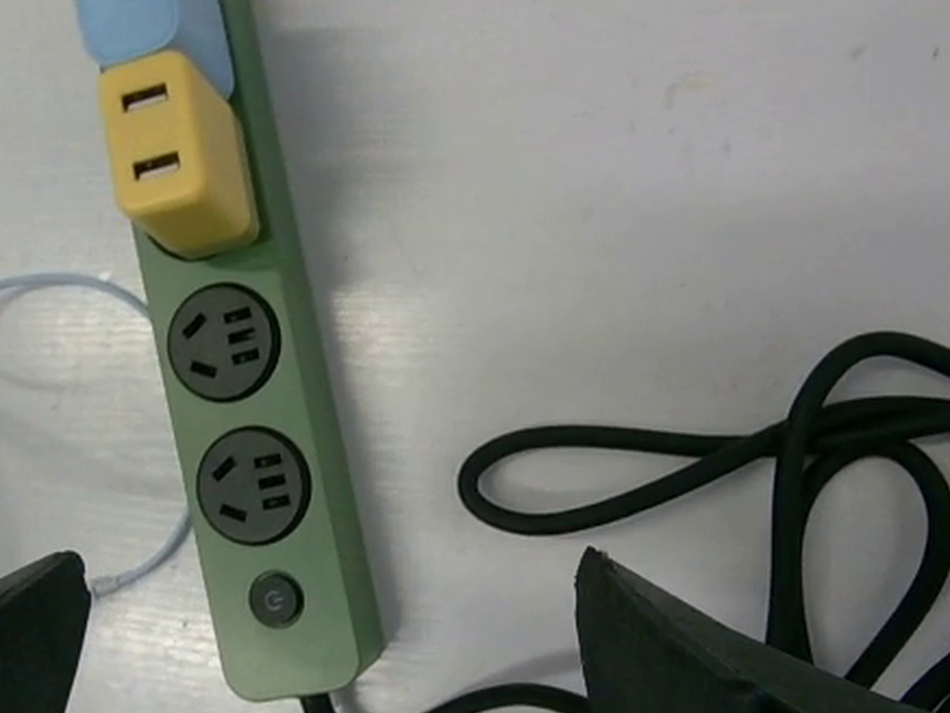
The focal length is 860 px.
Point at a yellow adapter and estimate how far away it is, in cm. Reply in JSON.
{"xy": [177, 148], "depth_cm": 21.1}
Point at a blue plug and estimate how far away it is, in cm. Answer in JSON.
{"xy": [168, 7], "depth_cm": 21.5}
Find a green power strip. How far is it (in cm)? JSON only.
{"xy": [292, 603], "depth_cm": 25.8}
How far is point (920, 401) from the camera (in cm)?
23.1
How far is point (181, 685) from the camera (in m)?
0.301
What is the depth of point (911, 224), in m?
0.241
